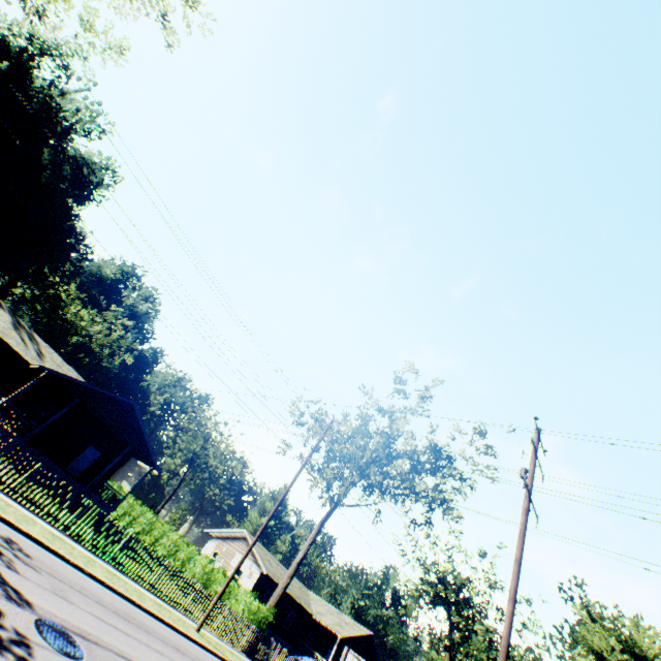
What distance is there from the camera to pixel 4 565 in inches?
276

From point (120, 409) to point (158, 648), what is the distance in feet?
59.8

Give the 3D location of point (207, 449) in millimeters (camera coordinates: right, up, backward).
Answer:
(-26257, -25378, -70312)

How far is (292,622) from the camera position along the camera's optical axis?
3681 cm

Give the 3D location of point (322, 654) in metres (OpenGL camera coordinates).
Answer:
(-0.93, -39.03, -39.84)

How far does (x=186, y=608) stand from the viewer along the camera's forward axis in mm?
16359

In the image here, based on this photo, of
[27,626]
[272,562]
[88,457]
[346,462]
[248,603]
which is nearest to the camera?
[27,626]

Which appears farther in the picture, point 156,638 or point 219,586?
point 219,586

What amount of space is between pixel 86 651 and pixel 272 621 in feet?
123

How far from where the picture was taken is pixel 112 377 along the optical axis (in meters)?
58.9

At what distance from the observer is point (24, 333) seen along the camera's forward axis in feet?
86.1

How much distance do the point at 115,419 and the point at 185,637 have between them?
1576 centimetres

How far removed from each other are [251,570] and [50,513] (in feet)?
94.0

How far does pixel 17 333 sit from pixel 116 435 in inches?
429

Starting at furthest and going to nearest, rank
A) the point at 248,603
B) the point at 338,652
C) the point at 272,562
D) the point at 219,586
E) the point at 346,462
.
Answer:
the point at 338,652, the point at 272,562, the point at 346,462, the point at 219,586, the point at 248,603

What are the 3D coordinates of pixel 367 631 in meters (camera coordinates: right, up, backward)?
(4.22, -34.67, -38.06)

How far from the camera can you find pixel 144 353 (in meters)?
73.4

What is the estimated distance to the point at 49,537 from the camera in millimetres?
10719

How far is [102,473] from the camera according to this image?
23016 millimetres

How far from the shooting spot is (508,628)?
8.89 m

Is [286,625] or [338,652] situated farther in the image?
[338,652]

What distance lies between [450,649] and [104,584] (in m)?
50.5

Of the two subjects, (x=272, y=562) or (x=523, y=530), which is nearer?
(x=523, y=530)
